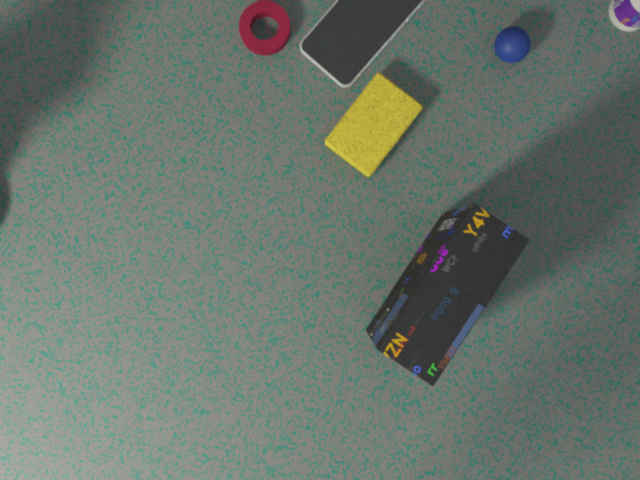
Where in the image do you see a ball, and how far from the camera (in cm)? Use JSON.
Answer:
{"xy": [512, 44], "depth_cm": 87.5}

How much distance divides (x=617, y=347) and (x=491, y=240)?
28.8 cm

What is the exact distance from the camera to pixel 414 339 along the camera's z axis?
0.721 m

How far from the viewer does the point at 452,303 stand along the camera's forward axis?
721 mm

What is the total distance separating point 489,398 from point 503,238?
26.0 cm

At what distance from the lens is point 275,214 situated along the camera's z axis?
2.989 ft

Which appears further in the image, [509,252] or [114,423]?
[114,423]

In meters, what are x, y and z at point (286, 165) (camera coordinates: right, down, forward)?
(-0.038, -0.085, 0.912)

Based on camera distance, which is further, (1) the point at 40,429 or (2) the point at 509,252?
(1) the point at 40,429

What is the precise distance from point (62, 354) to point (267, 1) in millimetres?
459

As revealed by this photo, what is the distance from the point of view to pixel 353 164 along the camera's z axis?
2.910 feet

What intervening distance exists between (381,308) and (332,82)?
26.2cm

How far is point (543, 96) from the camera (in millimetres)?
913

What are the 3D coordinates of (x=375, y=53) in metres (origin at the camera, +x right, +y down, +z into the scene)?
(0.063, -0.210, 0.905)

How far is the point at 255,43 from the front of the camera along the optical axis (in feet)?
2.935

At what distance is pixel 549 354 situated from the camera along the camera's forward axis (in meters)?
0.909

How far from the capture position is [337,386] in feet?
2.980
